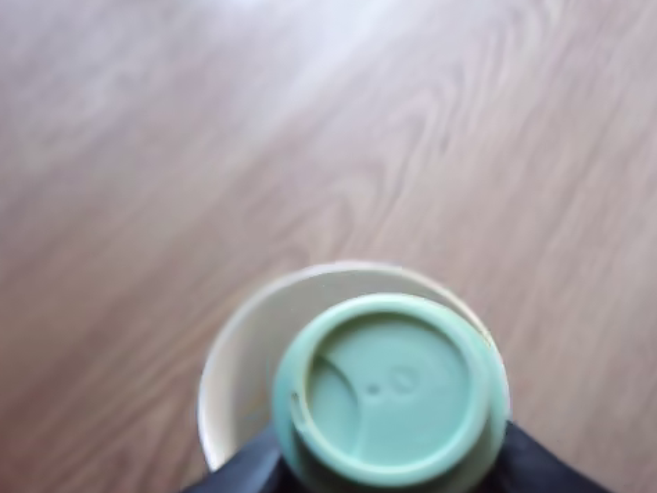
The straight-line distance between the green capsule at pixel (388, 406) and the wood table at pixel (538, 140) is 26.3 centimetres.
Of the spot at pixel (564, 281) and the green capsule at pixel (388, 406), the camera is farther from the spot at pixel (564, 281).
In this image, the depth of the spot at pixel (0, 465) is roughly 24.1 centimetres.
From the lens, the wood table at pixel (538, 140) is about 32.1 centimetres away.
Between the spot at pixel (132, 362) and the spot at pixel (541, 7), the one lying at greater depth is the spot at pixel (541, 7).
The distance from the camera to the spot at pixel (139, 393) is 25.4 centimetres.
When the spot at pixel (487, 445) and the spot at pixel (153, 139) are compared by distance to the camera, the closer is the spot at pixel (487, 445).
